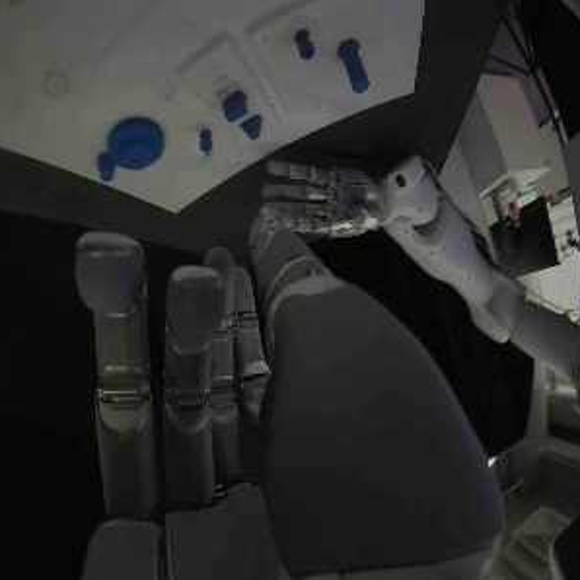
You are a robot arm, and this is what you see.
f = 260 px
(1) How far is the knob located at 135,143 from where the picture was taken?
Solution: 23.1 cm
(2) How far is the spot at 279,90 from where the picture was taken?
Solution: 24.8 cm
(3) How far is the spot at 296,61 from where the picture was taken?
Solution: 21.9 cm
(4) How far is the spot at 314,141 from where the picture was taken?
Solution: 35.3 cm
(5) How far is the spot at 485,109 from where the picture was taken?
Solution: 109.6 cm
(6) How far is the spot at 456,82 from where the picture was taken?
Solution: 27.0 cm
